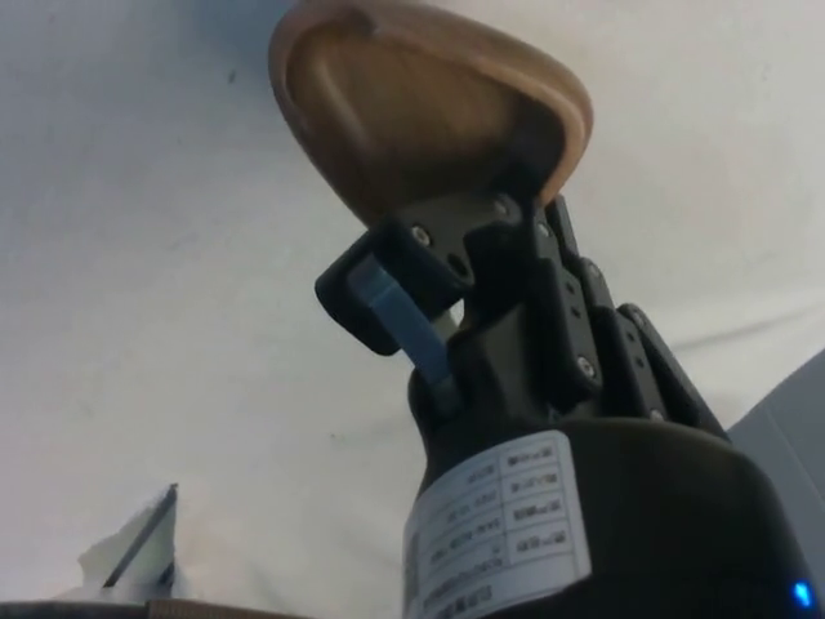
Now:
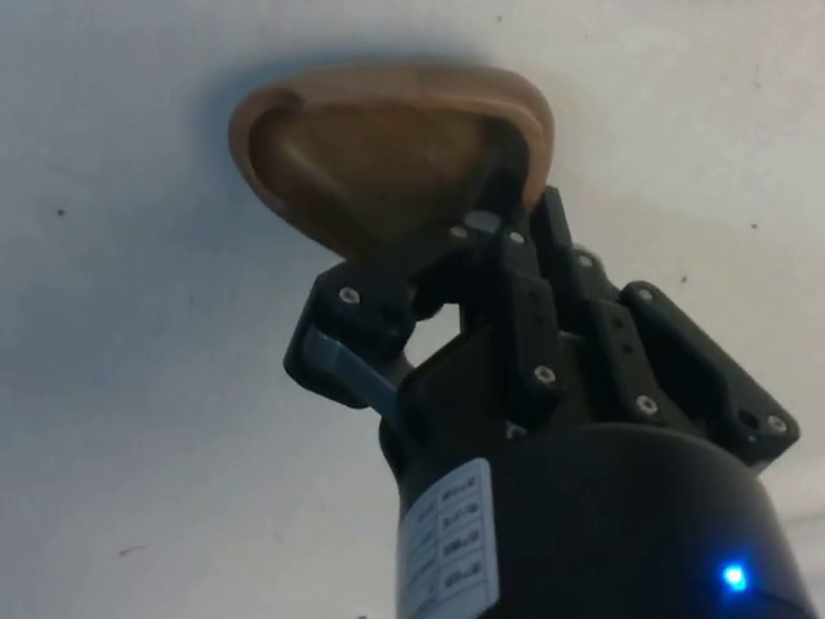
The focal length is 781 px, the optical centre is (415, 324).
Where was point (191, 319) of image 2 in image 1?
[2, 169]
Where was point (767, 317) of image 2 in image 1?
[583, 193]
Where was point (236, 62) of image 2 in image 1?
out of view
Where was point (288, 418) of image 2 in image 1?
[111, 285]
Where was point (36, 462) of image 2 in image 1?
out of view
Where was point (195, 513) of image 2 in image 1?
out of view
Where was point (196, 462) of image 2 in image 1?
[2, 333]
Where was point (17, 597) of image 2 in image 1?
out of view
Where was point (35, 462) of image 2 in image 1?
out of view
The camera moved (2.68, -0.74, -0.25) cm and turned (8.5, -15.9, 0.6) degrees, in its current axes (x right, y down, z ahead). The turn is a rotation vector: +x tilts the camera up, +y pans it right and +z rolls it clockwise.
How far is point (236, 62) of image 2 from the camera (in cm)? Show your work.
Match in image 1: out of view, so can't triangulate
Estimated depth ≈ 24.5 cm
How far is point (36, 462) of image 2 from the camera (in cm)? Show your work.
Match in image 1: out of view, so can't triangulate
Estimated depth ≈ 36.5 cm
